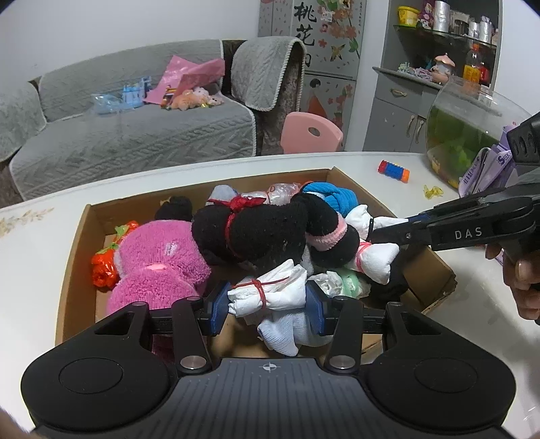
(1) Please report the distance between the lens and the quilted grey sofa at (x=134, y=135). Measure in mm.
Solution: 840
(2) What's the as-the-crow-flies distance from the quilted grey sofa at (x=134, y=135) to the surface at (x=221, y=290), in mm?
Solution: 959
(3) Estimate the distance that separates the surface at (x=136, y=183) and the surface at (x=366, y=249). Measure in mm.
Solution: 346
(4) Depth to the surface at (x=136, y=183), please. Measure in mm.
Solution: 360
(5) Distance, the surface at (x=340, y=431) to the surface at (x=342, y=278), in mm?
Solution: 171
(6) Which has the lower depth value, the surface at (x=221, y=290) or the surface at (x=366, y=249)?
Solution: surface at (x=221, y=290)
